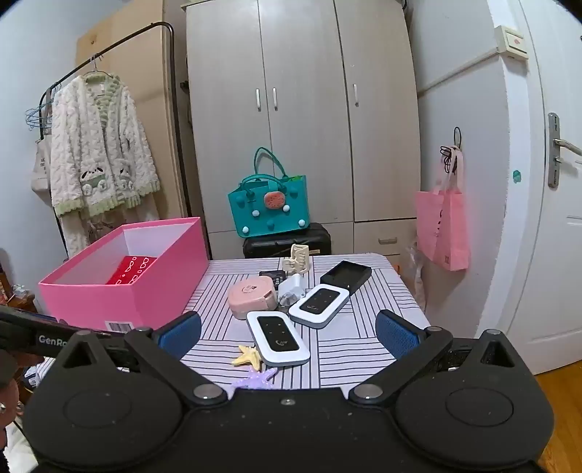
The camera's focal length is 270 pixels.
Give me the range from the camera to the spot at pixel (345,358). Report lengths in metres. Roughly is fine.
Somewhere near 0.29 m.
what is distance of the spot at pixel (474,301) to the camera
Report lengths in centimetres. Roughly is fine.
About 75 cm from the camera.
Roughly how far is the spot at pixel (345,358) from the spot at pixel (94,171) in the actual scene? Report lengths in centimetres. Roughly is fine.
That's roughly 114 cm.
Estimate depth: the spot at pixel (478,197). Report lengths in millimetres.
It's roughly 700 mm from the lens.
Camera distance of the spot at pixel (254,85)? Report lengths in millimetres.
The spot at pixel (254,85) sits about 1021 mm away.
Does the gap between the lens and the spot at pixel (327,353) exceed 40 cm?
Nope.
